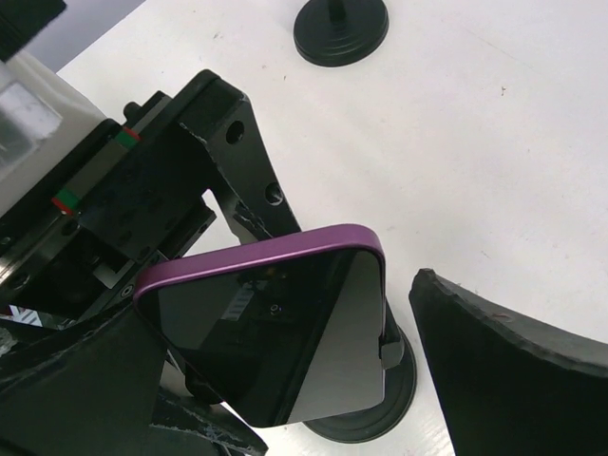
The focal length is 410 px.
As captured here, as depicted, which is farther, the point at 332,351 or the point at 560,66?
the point at 560,66

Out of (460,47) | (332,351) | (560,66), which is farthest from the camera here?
(460,47)

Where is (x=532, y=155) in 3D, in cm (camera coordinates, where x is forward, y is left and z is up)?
(38.3, -21.1, 6.8)

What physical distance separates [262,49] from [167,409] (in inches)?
18.45

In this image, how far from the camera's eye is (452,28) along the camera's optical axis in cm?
45.6

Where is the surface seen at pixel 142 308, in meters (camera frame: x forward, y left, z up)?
(0.115, 0.047, -0.023)

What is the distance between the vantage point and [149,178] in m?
0.119

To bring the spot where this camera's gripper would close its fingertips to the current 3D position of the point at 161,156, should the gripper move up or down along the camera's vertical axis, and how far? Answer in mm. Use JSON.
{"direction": "up", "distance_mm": 38}

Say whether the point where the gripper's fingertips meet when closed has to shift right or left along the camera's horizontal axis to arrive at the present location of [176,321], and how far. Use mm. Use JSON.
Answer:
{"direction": "left", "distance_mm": 30}

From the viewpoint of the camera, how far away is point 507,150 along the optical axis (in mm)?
389

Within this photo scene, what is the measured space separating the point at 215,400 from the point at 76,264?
0.243 ft

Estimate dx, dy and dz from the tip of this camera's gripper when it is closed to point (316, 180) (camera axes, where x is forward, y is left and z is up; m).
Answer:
(0.272, -0.019, 0.066)

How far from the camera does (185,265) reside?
113mm

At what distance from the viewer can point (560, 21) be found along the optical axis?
0.428 meters

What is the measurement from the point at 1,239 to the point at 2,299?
0.055ft

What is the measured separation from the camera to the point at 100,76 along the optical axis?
555mm

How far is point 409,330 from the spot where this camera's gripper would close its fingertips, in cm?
23.2

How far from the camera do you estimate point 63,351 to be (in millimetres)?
78

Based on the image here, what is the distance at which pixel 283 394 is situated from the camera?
0.149 metres

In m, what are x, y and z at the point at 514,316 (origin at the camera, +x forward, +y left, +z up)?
(0.099, -0.050, -0.021)

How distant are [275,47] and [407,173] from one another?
0.793 feet

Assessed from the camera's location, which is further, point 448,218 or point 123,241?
point 448,218

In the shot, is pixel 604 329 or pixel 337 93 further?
pixel 337 93

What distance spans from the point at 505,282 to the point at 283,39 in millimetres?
381

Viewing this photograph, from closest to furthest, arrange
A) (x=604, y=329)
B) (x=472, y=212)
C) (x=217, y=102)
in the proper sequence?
(x=217, y=102)
(x=604, y=329)
(x=472, y=212)

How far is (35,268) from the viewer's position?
0.110 metres
